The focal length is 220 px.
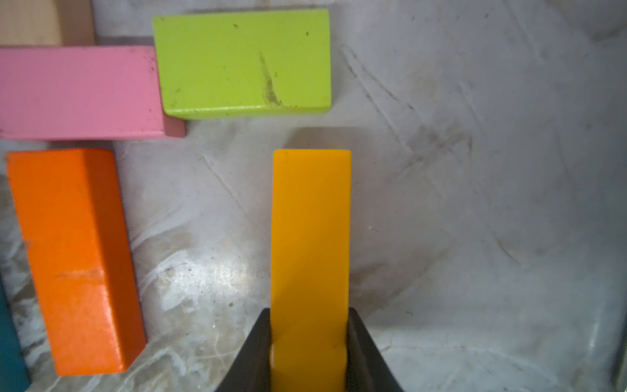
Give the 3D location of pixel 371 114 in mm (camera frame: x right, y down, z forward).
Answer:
(27, -32, 94)

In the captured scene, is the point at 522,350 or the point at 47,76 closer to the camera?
the point at 47,76

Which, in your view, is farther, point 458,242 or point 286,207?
point 458,242

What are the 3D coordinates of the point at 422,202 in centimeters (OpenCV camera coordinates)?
(5.2, 0.3, 10.0)

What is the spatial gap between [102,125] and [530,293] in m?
0.20

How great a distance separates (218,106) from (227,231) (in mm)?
50

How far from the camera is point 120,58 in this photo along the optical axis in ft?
0.25

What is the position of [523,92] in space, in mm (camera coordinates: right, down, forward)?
(91, -40, 93)

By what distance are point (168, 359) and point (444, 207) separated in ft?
0.49

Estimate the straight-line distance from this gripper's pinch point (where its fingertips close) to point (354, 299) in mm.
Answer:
25

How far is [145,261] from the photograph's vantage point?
102 mm

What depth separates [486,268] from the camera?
106mm

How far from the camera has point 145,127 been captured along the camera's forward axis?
80mm

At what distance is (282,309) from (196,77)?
0.277 feet

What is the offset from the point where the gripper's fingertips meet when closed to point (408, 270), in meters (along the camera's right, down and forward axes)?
(0.047, -0.017, 0.010)

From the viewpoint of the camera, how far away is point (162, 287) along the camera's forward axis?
10.4 cm

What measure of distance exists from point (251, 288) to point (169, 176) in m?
0.06

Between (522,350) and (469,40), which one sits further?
(522,350)

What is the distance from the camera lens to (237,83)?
79 millimetres

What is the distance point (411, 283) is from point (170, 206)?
0.12 m

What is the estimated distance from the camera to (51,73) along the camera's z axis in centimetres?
7.7

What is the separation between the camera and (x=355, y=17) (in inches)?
3.46

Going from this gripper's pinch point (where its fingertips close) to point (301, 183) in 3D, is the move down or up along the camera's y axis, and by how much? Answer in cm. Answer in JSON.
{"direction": "up", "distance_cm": 5.5}

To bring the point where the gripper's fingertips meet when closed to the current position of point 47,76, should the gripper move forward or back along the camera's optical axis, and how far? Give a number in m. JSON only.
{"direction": "back", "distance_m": 0.018}

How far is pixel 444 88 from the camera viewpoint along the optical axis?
0.09m
